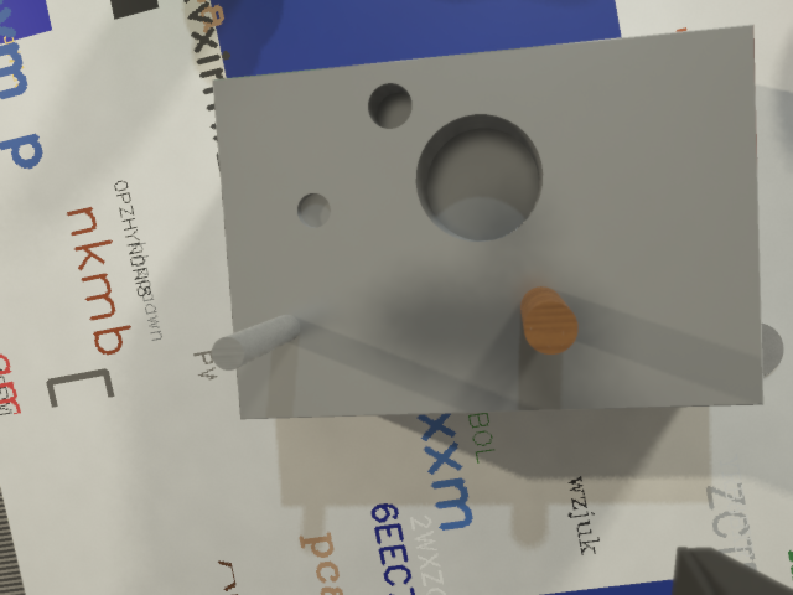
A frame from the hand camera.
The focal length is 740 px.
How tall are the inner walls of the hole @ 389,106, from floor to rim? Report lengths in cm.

~1.8 centimetres

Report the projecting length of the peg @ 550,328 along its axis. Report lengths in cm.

~5.5 centimetres

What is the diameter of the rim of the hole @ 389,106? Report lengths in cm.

~1.6 centimetres

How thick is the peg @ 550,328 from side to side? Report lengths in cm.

~1.4 centimetres

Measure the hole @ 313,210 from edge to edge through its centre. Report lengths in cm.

~1.2 centimetres

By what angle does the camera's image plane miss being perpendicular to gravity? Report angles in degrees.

~10 deg

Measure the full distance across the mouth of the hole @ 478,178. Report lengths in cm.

~4.3 centimetres

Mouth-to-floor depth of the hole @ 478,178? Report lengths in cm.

~3.5 centimetres

